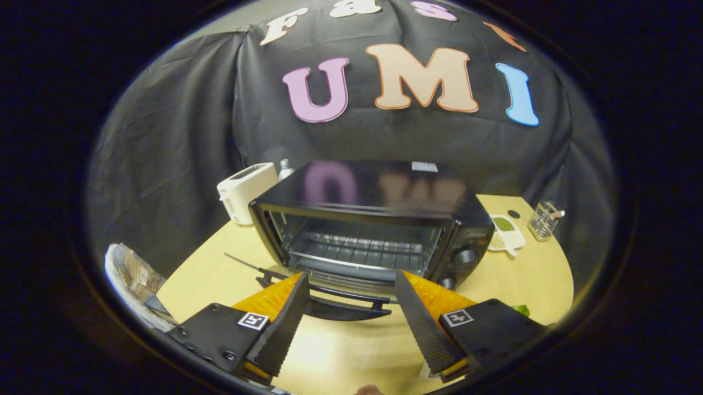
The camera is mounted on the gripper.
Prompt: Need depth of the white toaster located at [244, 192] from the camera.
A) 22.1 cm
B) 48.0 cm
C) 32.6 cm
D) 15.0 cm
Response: B

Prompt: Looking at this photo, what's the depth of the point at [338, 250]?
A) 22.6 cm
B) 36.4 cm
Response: B

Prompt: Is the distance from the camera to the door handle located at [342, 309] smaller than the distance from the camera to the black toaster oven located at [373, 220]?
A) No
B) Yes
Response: B

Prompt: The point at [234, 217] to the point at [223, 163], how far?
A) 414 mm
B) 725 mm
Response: A

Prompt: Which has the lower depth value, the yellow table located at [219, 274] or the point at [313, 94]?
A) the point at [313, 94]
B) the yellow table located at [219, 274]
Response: B

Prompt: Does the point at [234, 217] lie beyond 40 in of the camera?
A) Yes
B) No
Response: B

